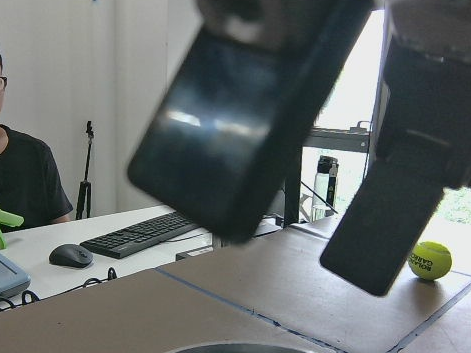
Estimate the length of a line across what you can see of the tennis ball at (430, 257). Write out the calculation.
Real size ≈ 6.3 cm
Endpoints: (430, 241), (430, 279)
Size in the image = 279 - 241 = 38 px
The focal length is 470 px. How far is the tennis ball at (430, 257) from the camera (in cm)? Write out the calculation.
Distance from the camera = focal length * real size / size in the image = 470 * 6.3 / 38 = 77.9 cm
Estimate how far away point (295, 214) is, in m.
1.263
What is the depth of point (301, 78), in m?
0.128
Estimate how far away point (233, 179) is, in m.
0.135
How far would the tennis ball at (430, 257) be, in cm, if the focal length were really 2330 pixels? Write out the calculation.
Distance from the camera = focal length * real size / size in the image = 2330 * 6.3 / 38 = 386.3 cm
